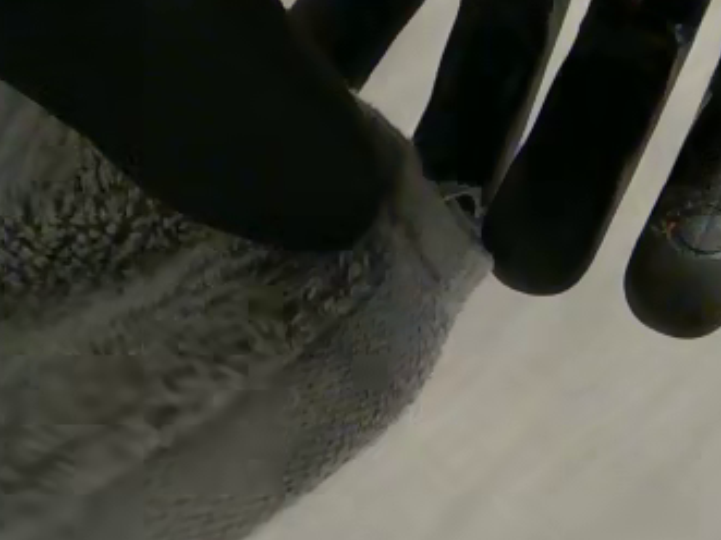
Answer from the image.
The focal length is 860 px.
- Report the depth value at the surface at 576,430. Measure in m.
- 0.524 m.
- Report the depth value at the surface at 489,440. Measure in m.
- 0.531 m.
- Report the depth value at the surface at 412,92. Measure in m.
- 0.558 m.
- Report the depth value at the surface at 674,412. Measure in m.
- 0.516 m.
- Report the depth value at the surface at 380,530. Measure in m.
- 0.536 m.
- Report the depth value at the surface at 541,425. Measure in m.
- 0.527 m.
